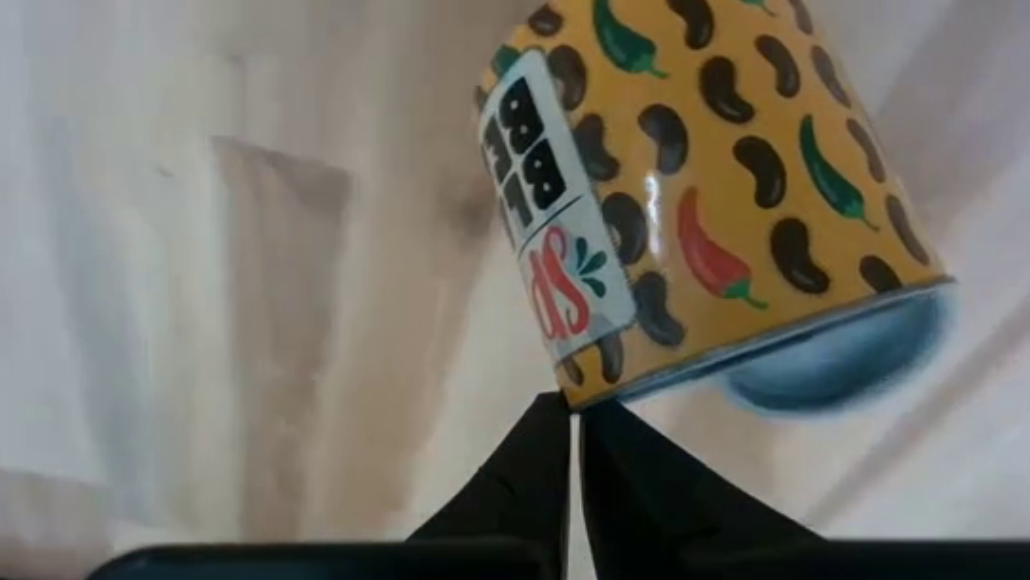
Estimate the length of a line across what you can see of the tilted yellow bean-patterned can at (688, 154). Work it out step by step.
Actual span ≈ 5.7 cm
Opposite edges: (504, 221), (854, 95)
Apparent span = √((854 − 504)² + (221 − 95)²) = 372 px
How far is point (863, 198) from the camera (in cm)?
8.5
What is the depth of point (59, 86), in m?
0.162
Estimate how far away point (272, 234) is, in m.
0.191
